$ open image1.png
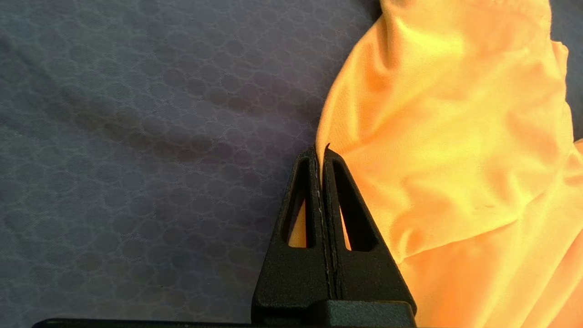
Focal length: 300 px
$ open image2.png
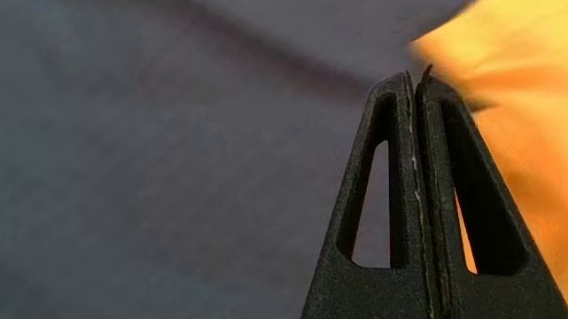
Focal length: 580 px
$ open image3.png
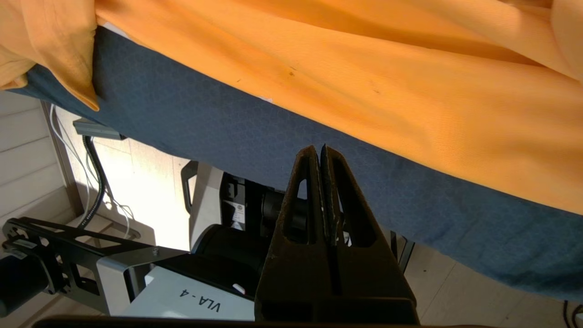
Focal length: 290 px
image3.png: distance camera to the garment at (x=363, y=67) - 15.4cm.
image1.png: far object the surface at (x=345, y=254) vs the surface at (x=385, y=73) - The surface at (x=385, y=73).
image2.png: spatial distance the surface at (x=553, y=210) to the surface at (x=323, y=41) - 9.7cm.
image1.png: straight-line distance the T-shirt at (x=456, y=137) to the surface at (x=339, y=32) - 7.3cm.
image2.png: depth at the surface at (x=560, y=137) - 16.2cm.
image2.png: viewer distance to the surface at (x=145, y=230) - 18.8cm.
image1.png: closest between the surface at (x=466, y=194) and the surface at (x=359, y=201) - The surface at (x=359, y=201).
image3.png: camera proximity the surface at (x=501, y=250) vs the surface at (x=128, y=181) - The surface at (x=501, y=250).
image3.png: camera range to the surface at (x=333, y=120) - 17.3cm.
